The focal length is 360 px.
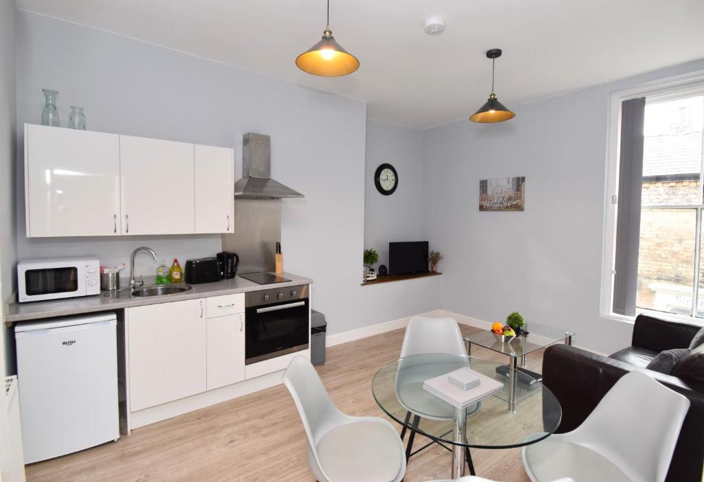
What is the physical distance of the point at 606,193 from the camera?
151 inches

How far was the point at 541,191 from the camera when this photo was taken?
437 centimetres

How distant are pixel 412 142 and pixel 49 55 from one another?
4.48m

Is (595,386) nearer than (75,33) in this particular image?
Yes

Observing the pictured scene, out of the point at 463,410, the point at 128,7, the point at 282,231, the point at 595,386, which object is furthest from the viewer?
the point at 282,231

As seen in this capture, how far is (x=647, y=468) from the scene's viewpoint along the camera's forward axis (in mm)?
1521

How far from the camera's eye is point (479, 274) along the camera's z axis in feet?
16.7

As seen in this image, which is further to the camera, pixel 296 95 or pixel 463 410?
pixel 296 95

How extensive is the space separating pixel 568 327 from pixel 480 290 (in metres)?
1.18

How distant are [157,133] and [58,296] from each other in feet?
4.99

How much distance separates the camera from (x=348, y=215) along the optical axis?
4441mm

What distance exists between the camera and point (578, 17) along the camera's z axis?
8.34 feet

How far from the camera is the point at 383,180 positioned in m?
5.40

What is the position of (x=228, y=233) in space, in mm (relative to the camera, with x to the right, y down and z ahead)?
(-1206, -71, 3488)

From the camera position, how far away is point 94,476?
7.10 feet

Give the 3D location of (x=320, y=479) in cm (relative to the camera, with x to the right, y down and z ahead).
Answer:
(-13, 101, 151)

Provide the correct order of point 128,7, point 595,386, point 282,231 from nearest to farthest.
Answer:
point 595,386, point 128,7, point 282,231

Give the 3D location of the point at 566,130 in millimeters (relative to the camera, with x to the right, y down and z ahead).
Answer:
(2469, -1280, 4117)

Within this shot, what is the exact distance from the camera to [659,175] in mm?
3547

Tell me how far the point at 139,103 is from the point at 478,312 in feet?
15.4

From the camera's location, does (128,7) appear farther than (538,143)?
No

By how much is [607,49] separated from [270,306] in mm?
3638

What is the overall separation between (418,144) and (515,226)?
211 centimetres
